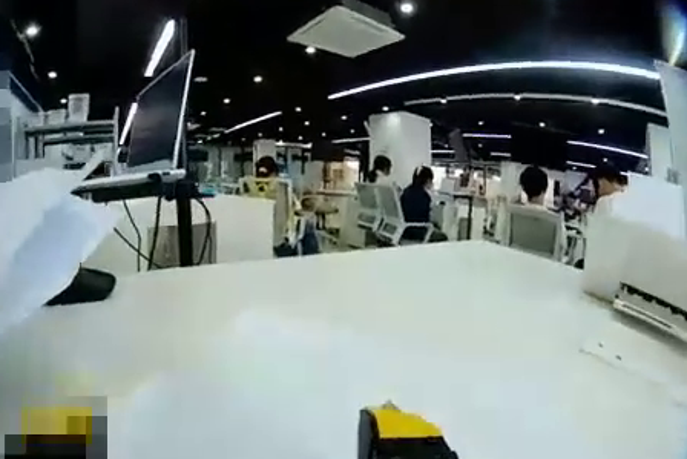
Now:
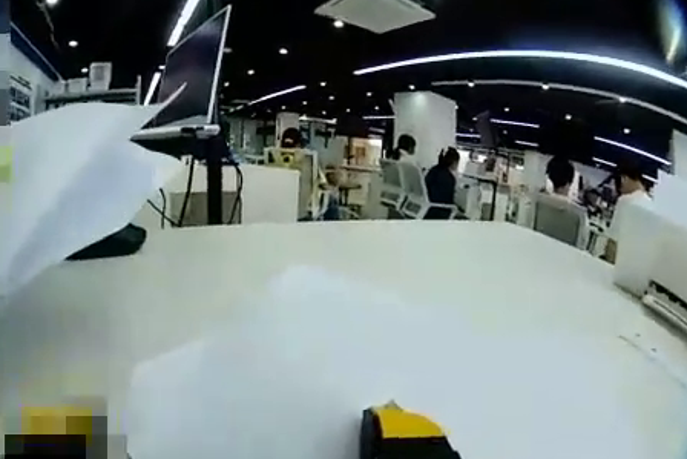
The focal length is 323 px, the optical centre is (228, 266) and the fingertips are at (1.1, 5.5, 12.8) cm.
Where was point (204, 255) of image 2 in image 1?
[173, 298]
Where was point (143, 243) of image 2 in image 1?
[113, 289]
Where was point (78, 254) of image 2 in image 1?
[53, 300]
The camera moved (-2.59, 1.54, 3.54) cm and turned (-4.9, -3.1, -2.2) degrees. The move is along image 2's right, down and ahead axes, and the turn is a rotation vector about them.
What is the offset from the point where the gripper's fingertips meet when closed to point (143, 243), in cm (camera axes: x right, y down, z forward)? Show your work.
In image 1: (113, 289)
Lens distortion: too large to triangulate
Depth ≈ 33.1 cm
Right of the camera ≈ -8.9 cm
Down from the camera ≈ -2.5 cm
Offset = (right, down, depth) - fingertips = (-8.9, -2.5, 33.1) - (1.1, 5.5, 12.8) = (-10.0, -8.0, 20.3) cm
Is that point where the fingertips would close? no
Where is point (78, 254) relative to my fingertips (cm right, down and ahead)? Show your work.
In image 1: (53, 300)
Lens distortion: too large to triangulate
Depth ≈ 30.4 cm
Right of the camera ≈ -15.2 cm
Down from the camera ≈ -1.3 cm
Offset = (right, down, depth) - fingertips = (-15.2, -1.3, 30.4) - (1.1, 5.5, 12.8) = (-16.3, -6.8, 17.6) cm
Is that point where the fingertips would close? no
